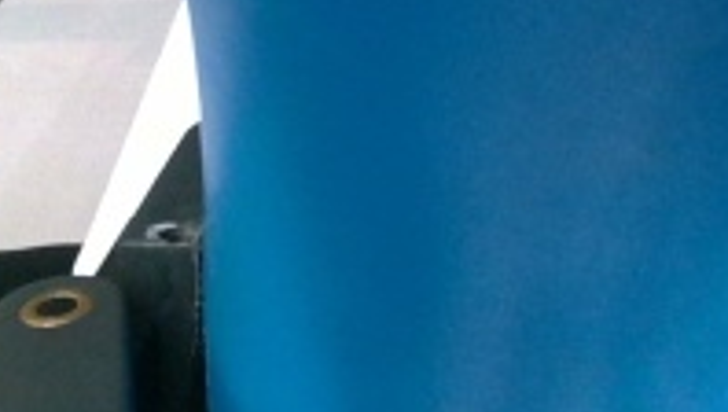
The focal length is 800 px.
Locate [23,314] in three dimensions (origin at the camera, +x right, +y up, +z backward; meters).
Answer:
(-0.031, -0.010, -0.074)

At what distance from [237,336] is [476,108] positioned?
1.29 inches

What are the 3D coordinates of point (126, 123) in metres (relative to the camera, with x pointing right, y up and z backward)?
(-0.392, 0.138, -1.320)

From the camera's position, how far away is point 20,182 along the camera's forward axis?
1.21 metres

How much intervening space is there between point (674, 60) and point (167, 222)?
2.37 inches

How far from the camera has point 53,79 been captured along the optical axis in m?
1.39

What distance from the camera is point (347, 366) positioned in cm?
6.5

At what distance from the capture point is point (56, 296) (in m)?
0.08

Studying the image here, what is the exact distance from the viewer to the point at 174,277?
0.08 metres

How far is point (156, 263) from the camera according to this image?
3.27 inches

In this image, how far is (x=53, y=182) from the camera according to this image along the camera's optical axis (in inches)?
47.80

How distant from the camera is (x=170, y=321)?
0.267 ft

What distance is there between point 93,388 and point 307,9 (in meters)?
0.04

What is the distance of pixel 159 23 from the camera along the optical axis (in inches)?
60.61

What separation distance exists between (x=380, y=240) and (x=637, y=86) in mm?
21

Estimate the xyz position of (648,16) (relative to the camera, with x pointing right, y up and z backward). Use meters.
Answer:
(0.017, 0.011, -0.045)

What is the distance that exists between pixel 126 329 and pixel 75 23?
5.211 feet
